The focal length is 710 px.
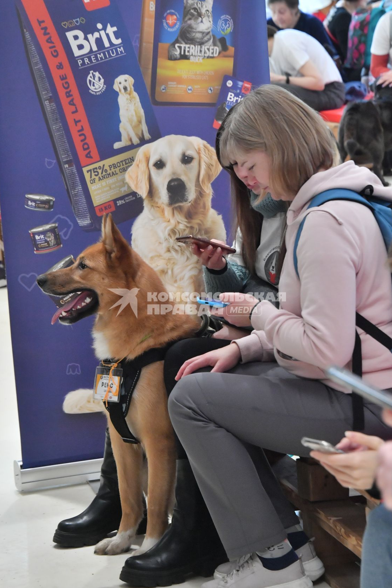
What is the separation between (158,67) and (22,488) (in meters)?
1.62

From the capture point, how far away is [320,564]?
1870 millimetres

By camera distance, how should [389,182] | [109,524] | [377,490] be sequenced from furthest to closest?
[389,182], [109,524], [377,490]

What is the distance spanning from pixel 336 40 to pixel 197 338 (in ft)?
18.9

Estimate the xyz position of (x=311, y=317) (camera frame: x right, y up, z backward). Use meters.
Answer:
(0.26, -0.05, -1.57)

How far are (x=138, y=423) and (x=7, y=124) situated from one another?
1109mm

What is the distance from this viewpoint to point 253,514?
1747 millimetres

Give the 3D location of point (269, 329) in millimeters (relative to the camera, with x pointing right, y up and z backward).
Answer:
(177, -86, -1696)

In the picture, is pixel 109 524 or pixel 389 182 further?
pixel 389 182

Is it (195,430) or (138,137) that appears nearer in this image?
(195,430)

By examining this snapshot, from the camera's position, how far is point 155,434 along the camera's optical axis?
6.63 feet

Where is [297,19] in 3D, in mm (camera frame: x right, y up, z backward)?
(864, 2328, -6029)

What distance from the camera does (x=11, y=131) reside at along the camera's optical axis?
2398 mm

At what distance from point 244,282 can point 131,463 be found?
0.68 meters

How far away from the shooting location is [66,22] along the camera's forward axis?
2.41 meters

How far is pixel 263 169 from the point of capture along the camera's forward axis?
71.7 inches

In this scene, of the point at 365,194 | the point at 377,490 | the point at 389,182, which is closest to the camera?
the point at 377,490

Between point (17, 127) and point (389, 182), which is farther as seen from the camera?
point (389, 182)

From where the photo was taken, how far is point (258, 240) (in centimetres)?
229

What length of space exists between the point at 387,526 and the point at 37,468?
1.63 meters

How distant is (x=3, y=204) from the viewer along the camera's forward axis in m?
2.43

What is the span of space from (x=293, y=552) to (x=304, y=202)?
2.92ft

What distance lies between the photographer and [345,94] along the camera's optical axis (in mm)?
6287
